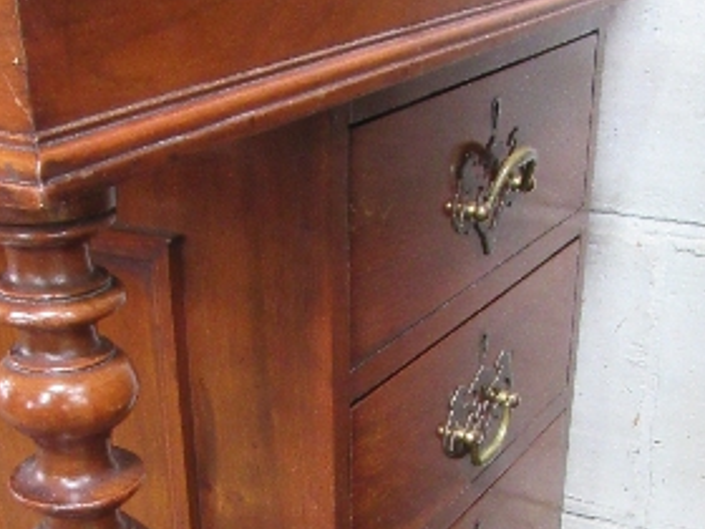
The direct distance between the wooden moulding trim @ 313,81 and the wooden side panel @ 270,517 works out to 31 cm.
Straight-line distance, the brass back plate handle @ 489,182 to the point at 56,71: 45 cm.
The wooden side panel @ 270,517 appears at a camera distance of 102 cm.
